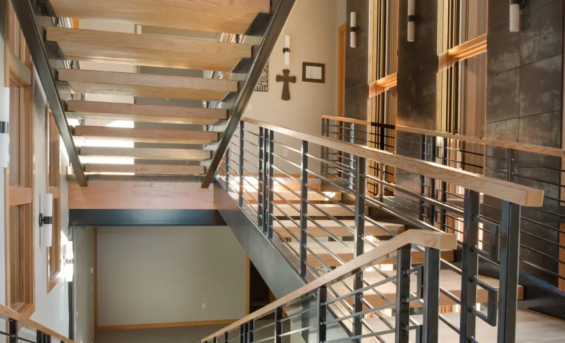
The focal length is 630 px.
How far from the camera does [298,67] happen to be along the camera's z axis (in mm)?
10682

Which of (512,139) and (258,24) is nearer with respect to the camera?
(258,24)

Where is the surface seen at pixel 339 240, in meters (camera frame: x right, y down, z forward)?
(0.29, 0.35, 3.11)

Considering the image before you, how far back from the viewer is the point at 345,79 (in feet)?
31.0

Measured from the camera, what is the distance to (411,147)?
274 inches

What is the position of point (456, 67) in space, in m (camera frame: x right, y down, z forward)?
(1.80, -1.06, 6.49)

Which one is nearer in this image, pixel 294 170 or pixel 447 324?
pixel 447 324

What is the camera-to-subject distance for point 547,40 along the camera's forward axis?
15.2 feet

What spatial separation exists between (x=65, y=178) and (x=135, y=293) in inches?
200

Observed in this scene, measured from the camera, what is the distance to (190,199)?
655 cm

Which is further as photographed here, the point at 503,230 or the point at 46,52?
the point at 46,52

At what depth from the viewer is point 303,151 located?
143 inches

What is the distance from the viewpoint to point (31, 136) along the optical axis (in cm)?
487

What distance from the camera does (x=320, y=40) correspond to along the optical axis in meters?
10.8

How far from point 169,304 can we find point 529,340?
29.2 feet

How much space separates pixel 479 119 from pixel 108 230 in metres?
7.22

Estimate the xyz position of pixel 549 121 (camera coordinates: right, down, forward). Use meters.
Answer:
(1.99, -0.37, 4.58)

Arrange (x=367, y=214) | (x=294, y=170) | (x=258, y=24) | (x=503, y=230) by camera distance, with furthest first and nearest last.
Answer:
(x=294, y=170), (x=367, y=214), (x=258, y=24), (x=503, y=230)

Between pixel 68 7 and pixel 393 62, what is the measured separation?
15.9ft

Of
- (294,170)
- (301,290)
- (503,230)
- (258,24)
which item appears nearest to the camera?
(503,230)

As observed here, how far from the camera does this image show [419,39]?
691cm

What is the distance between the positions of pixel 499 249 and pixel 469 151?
4.19m

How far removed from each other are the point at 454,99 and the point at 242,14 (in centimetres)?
340
